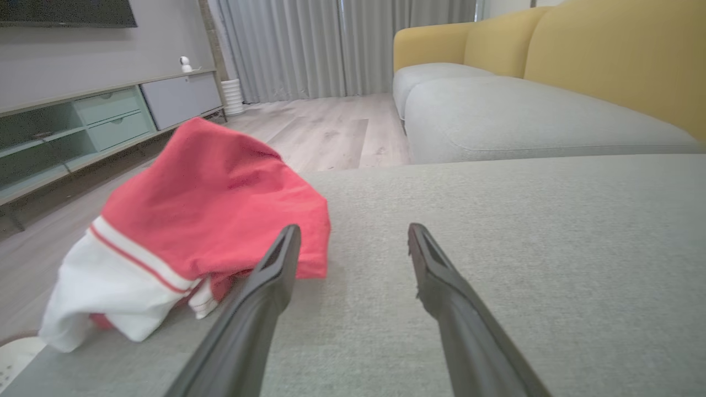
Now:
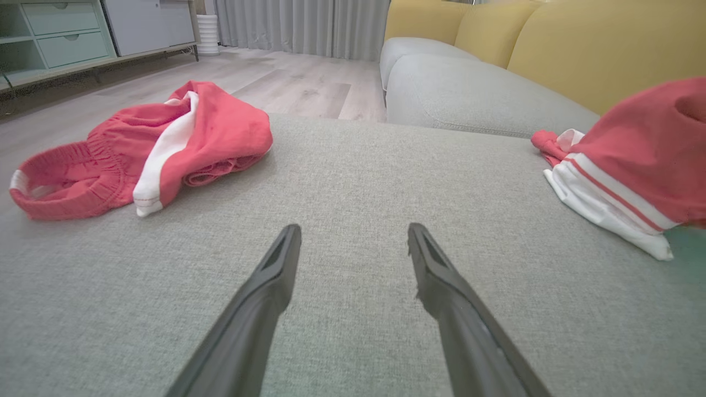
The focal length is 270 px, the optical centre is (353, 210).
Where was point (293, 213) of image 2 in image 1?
[344, 293]
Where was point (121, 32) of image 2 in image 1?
[158, 109]
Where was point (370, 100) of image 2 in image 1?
[389, 131]
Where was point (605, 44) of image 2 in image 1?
[626, 38]
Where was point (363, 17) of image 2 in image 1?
[370, 55]
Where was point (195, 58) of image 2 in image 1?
[224, 120]
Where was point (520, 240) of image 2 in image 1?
[596, 296]
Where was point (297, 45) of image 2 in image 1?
[312, 91]
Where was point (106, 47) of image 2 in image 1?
[147, 124]
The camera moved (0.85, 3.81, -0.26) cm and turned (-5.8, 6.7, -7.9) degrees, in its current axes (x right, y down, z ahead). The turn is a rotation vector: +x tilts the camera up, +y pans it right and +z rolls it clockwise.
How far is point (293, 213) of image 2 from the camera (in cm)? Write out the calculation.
In image 1: (344, 293)
Lens distortion: small
Without the rotation = (344, 293) rotated by (5.8, -6.7, 7.9) degrees = (303, 261)
Parallax in y = 261 - 213 = 48 px
Pixels from centre = 261 - 210 = 51 px
Depth = (focal length * move down - pixels from centre * move ahead) / parallax = (270 * 3.81 - 51 * (-0.26)) / 48 = (1028.7 - (-13.26)) / 48 = 1041.96 / 48 = 21.7 cm
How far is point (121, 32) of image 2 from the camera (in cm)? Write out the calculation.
In image 1: (158, 109)
Lens distortion: too large to triangulate
Depth ~ 157.1 cm
